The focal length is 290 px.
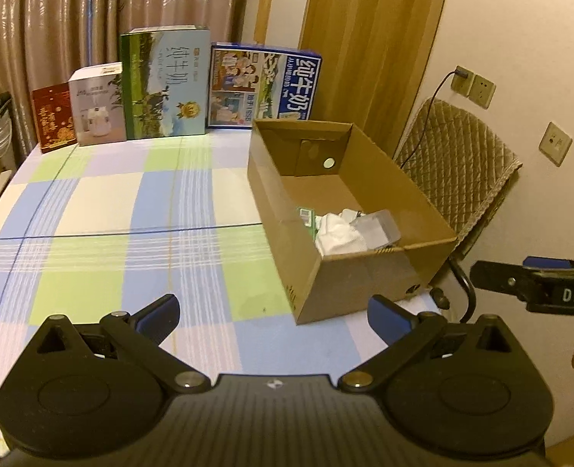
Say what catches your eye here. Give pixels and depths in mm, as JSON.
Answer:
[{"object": "checked tablecloth", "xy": [120, 222], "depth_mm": 428}, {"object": "blue milk carton", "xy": [264, 87], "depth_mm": 664}, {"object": "green milk carton", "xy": [166, 83], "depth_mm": 548}, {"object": "white box", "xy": [97, 104], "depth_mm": 512}, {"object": "quilted chair", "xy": [458, 164], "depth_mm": 753}, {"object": "red box", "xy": [53, 118], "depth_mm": 481}]

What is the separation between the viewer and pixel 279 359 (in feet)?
1.05

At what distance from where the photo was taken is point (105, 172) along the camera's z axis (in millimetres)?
511

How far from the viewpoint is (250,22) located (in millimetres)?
1063

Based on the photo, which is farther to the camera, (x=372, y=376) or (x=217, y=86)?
(x=217, y=86)

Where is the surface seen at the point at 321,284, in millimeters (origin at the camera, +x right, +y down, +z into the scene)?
(36, 54, 300)

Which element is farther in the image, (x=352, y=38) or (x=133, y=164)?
(x=352, y=38)

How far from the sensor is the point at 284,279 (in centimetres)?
39.6

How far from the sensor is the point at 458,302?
0.87m

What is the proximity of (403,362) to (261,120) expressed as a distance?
497 millimetres

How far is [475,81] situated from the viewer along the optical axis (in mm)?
670

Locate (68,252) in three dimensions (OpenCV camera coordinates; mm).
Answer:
(-346, 32, 359)

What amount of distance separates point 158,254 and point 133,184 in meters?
0.20

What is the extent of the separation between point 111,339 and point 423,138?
1019 mm

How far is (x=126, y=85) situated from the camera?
512 mm

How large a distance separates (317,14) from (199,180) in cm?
57.5

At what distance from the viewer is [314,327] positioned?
0.36m

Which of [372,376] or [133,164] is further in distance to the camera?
[133,164]
